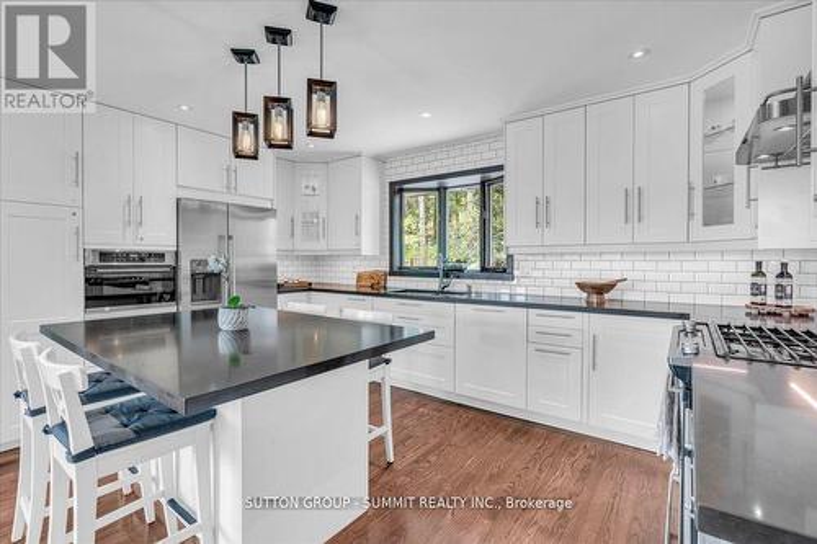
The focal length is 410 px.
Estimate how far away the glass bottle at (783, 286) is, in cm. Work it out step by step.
Edges: (783, 261), (783, 306)
Real span ≈ 27.2 cm
Span in the image = 306 − 261 = 45 px
Distance from the camera = focal length × real span ÷ span in the image = 410 × 27.2 ÷ 45 = 247.8 cm
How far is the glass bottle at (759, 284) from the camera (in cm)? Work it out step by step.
Edges: (758, 261), (758, 303)
Real span ≈ 27.0 cm
Span in the image = 303 − 261 = 42 px
Distance from the camera = focal length × real span ÷ span in the image = 410 × 27.0 ÷ 42 = 263.6 cm
